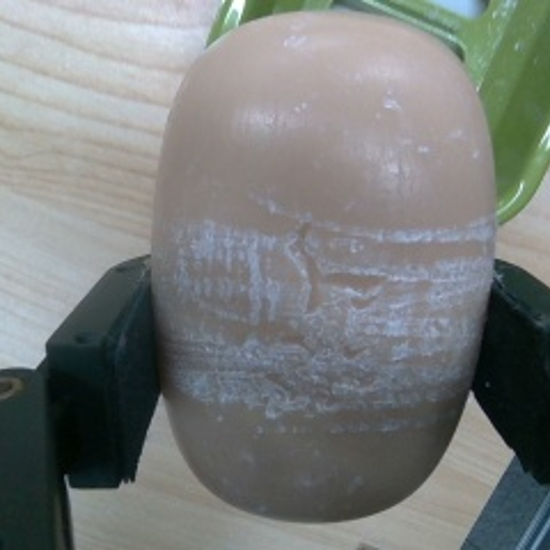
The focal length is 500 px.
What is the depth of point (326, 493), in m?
0.079
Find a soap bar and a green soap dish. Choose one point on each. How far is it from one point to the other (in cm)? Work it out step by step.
Soap bar: pixel (326, 223), depth ≈ 6.7 cm
Green soap dish: pixel (532, 44), depth ≈ 13.3 cm
Difference across the image ≈ 8.2 cm
Depth difference = 13.3 - 6.7 = 6.6 cm
Distance = sqrt(difference across the image^2 + depth difference^2) = sqrt(8.2^2 + 6.6^2) = 10.5 cm
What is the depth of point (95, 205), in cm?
16.3
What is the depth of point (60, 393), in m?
0.068
